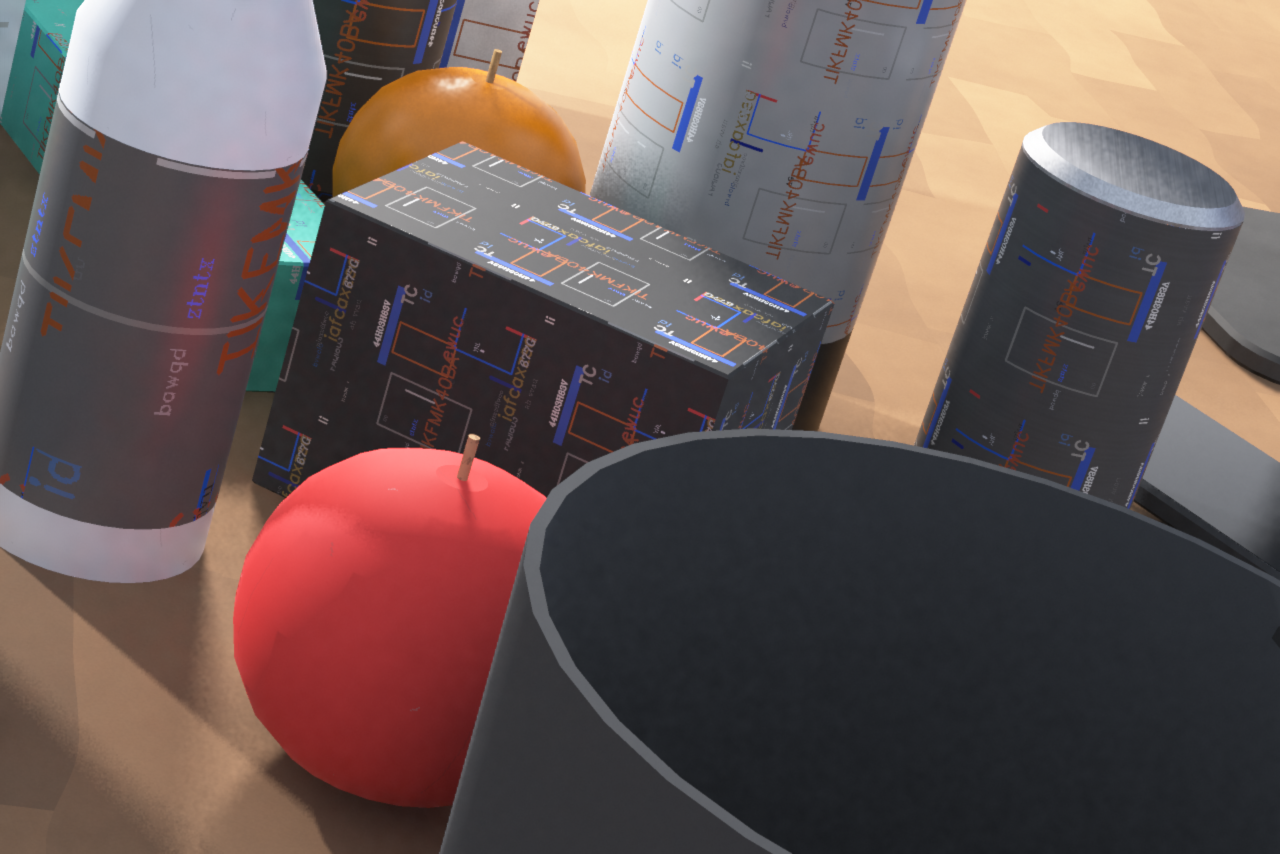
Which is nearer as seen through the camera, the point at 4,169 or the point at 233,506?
the point at 233,506

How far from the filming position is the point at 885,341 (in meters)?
1.04

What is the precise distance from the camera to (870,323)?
41.59 inches

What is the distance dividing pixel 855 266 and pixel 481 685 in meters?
0.29

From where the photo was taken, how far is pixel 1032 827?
2.252 ft

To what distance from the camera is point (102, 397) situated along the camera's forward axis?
0.72 meters

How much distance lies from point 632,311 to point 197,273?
0.381 ft

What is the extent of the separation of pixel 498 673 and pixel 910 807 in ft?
0.53

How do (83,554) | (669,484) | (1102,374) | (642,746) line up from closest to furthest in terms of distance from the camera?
(642,746)
(669,484)
(83,554)
(1102,374)

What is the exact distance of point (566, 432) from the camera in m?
0.77

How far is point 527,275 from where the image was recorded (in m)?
0.77

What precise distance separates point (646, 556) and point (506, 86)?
33.4 cm

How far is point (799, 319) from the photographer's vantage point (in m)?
0.80

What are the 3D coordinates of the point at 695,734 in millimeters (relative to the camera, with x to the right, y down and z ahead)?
(12, 67, 672)

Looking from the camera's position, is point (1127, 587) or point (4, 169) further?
point (4, 169)

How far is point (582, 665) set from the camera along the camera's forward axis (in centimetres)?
63.6

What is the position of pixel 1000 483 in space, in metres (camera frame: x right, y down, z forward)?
(0.077, 0.012, 0.662)
